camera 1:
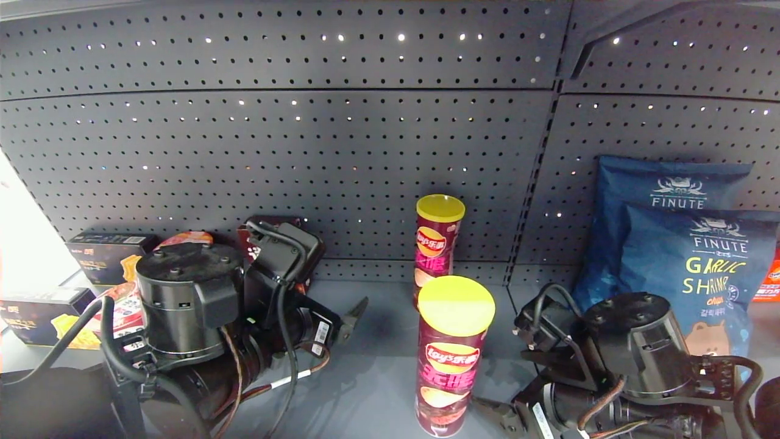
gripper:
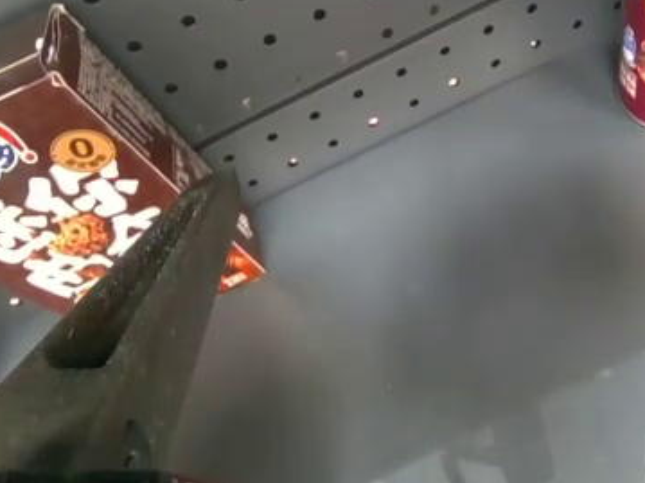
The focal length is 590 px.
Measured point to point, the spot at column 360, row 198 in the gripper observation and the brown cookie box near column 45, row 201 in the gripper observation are 14.5cm apart.
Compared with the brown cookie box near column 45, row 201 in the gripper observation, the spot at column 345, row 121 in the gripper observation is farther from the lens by 6.8cm.
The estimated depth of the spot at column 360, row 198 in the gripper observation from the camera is 32.0cm.
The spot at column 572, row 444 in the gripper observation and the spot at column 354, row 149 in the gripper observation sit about 18.4cm from each other.
